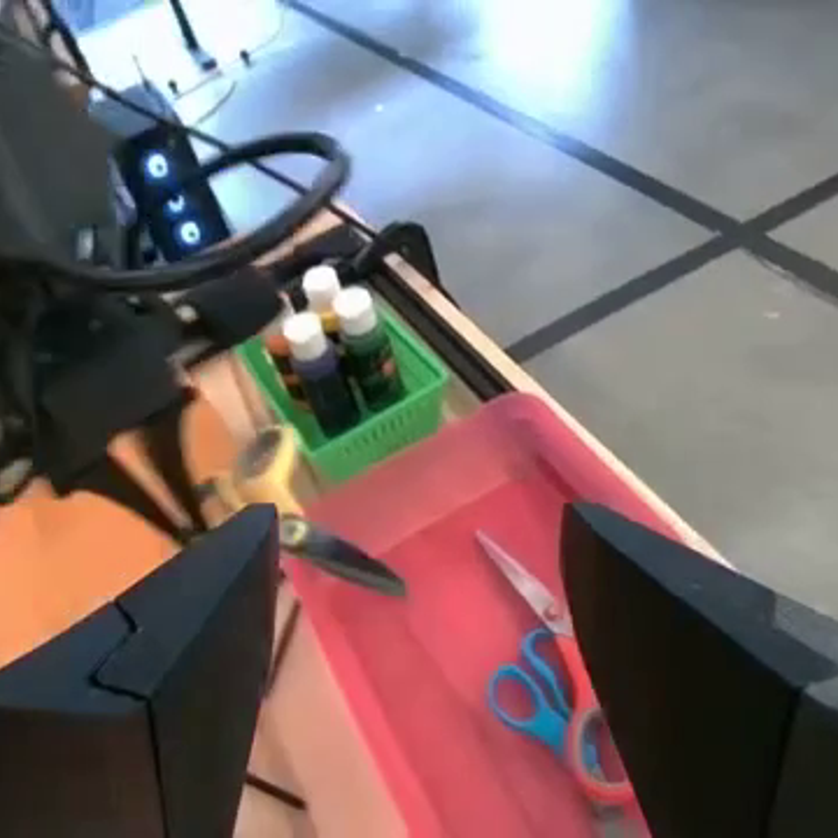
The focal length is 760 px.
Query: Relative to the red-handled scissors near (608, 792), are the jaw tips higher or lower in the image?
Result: In the image, the jaw tips appear higher than the red-handled scissors near (608, 792).
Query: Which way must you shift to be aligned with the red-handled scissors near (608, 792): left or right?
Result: Right, no doubt.
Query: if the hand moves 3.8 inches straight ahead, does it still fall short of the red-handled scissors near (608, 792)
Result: Yes.
